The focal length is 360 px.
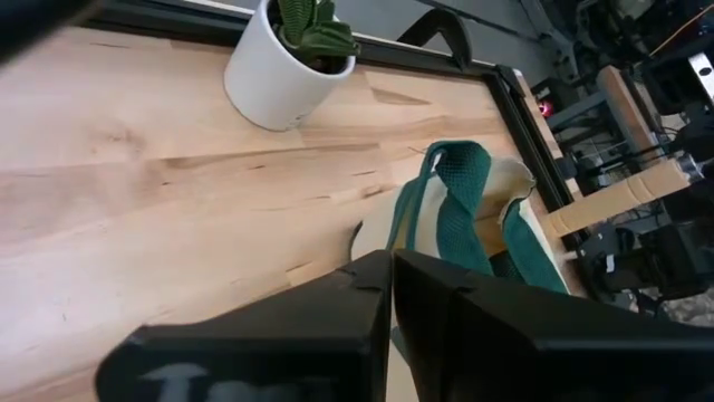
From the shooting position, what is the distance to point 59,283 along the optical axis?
17.5cm

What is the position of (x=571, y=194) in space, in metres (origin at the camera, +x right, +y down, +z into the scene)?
(0.359, -0.016, 0.607)

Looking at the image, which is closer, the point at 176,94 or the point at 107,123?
the point at 107,123

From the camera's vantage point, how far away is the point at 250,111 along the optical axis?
0.890 feet

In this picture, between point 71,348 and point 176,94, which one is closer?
point 71,348

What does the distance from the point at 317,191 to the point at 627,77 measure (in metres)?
1.89

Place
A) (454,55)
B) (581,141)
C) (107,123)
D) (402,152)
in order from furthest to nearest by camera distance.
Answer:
1. (581,141)
2. (454,55)
3. (402,152)
4. (107,123)

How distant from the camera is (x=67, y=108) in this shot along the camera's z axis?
20.5 cm

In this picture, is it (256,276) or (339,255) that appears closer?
(256,276)

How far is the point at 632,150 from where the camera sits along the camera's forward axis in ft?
4.83

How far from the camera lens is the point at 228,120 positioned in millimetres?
268

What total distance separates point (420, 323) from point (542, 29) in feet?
15.55

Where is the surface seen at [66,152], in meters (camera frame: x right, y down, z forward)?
(-0.161, -0.029, 0.197)

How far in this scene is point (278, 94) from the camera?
254mm

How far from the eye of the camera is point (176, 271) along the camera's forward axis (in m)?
0.21

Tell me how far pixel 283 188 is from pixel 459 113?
0.32 metres

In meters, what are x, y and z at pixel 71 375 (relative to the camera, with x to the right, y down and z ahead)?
(-0.133, 0.079, 0.165)

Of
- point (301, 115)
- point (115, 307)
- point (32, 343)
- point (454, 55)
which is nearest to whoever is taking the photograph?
point (32, 343)

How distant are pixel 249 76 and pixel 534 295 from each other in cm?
24.4

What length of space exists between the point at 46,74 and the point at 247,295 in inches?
6.79

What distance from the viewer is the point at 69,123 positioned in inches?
7.99

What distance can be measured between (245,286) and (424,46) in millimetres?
452

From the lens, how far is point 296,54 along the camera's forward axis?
23.9 cm
